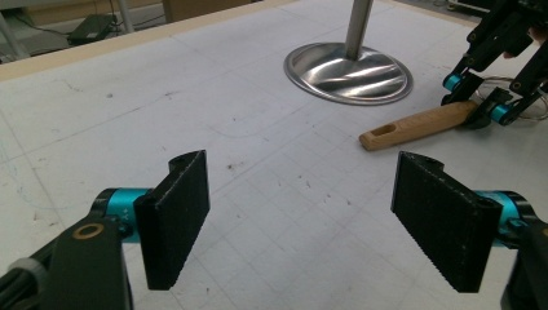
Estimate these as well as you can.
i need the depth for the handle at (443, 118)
0.248 meters
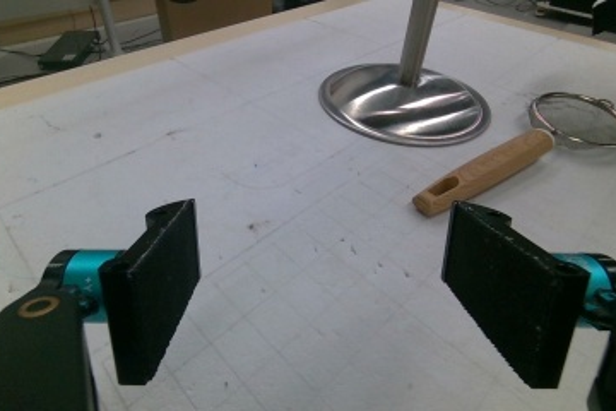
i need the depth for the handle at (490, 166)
0.238 meters
